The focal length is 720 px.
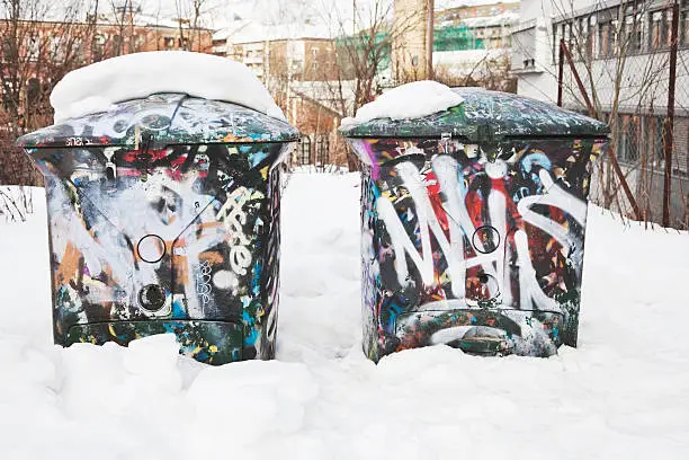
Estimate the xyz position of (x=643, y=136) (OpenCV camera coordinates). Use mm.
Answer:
(3128, -972, 7543)

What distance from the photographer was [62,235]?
2914 millimetres

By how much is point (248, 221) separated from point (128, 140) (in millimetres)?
564

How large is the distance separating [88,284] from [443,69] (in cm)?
2540

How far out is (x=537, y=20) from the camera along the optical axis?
26.9 m

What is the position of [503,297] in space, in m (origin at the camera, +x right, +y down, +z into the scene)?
(0.71, 0.30, 3.20)

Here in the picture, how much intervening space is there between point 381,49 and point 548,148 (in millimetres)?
7892

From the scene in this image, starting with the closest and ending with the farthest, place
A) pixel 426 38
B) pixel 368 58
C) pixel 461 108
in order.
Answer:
pixel 461 108
pixel 368 58
pixel 426 38

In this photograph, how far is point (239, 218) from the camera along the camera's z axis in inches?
116

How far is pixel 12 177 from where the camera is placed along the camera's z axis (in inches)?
343

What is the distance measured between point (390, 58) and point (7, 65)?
7.23 meters

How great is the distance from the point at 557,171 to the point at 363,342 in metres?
1.23

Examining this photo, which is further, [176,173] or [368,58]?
[368,58]

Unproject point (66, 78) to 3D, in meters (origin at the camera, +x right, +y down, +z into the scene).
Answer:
(-1.22, -0.67, 3.18)

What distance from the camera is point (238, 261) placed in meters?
2.97

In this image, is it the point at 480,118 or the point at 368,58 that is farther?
the point at 368,58

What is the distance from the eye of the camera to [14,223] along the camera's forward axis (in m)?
6.13

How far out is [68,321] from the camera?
296cm

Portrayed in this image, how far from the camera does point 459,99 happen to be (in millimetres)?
3213

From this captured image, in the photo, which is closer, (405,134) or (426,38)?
(405,134)

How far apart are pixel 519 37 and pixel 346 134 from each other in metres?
28.3

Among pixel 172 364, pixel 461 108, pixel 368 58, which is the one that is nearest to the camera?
pixel 172 364

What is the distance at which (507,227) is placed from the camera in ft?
10.3
